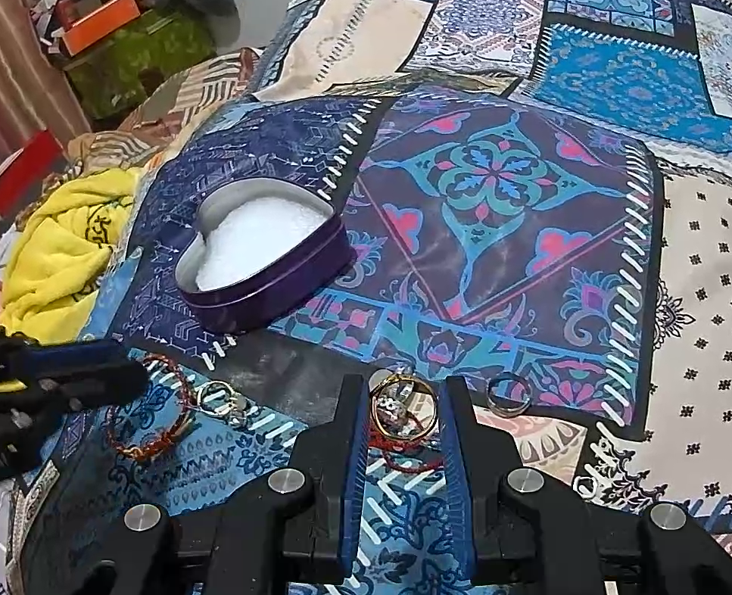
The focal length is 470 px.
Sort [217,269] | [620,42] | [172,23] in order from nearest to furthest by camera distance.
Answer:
[217,269]
[620,42]
[172,23]

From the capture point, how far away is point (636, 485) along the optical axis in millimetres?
158

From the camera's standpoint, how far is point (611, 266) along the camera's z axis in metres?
0.227

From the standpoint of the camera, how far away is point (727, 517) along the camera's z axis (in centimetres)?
11.6

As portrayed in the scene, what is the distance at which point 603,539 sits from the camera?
6.2 centimetres

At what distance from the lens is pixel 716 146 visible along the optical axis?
1.136 feet

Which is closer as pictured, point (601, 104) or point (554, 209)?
point (554, 209)

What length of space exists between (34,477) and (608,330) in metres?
0.376

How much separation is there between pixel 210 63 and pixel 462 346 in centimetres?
111.6

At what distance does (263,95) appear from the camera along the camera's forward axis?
521 mm

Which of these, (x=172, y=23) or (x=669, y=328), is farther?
(x=172, y=23)

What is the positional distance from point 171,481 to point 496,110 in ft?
1.036

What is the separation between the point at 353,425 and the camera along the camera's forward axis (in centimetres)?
9.9

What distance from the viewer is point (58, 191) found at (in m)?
0.513

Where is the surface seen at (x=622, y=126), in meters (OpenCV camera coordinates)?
(0.251, -0.167, 0.387)

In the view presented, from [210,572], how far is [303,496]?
0.075 ft

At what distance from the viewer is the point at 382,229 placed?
28.2cm

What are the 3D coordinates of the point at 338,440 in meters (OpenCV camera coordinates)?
(-0.006, 0.030, 0.094)

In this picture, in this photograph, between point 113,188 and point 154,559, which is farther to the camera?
point 113,188

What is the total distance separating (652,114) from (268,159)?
1.279 feet

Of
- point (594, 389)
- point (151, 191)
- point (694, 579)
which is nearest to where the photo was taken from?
point (694, 579)

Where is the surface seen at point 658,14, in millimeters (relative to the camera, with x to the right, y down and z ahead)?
(415, -404, 482)
